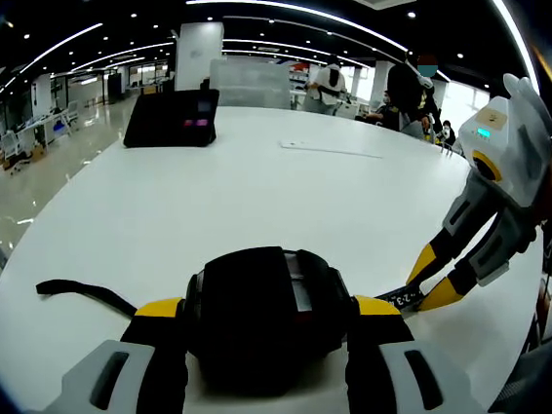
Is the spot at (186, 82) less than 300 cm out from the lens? No.
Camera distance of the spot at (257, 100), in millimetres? Approx. 1034 mm.
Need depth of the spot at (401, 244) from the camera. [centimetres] Approx. 23.4 cm.
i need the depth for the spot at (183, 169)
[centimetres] Approx. 32.6 cm.
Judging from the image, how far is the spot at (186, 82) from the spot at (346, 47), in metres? Approx. 4.666 m.
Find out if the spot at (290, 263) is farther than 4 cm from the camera Yes.
